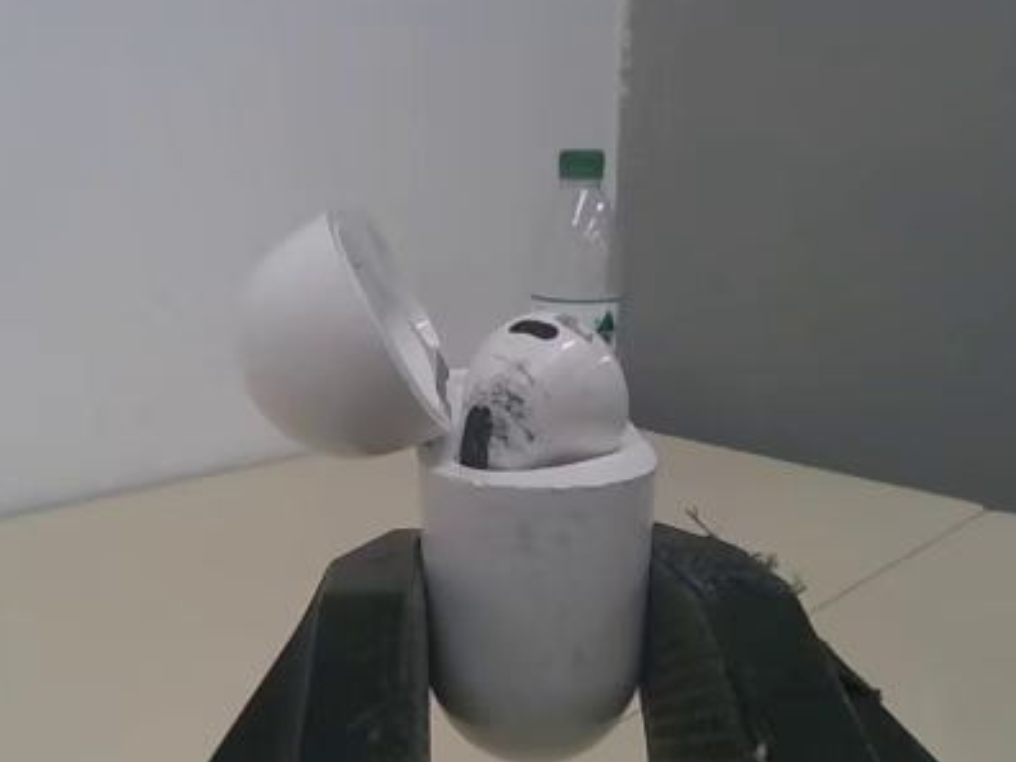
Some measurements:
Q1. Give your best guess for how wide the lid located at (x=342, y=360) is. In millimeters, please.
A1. 16 millimeters

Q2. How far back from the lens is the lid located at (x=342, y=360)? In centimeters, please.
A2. 7.8 centimeters

